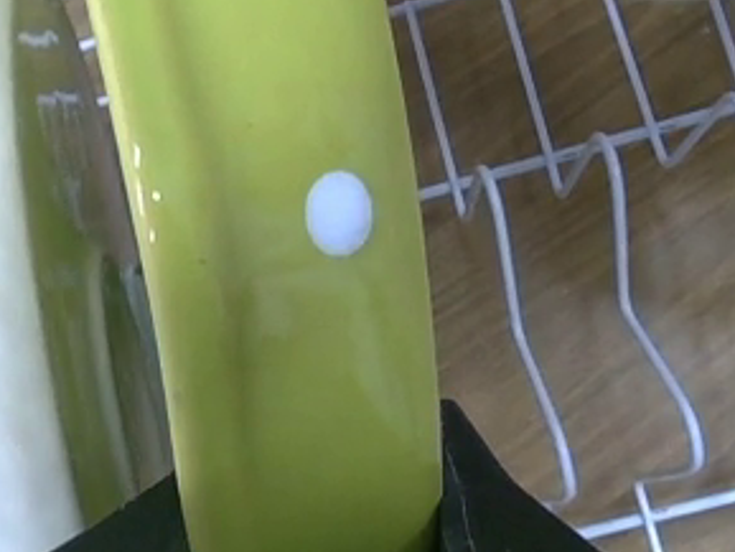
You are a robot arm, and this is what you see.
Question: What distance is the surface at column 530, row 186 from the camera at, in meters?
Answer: Close to 0.320 m.

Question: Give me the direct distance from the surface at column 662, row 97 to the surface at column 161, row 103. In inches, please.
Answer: Roughly 10.4 in.

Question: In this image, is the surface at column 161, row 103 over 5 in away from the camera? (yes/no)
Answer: No.

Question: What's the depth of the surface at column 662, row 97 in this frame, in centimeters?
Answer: It's 31.5 cm away.

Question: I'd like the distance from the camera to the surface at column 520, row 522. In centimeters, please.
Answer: I'd say 9.4 cm.

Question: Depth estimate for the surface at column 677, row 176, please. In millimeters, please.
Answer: The surface at column 677, row 176 sits about 311 mm away.

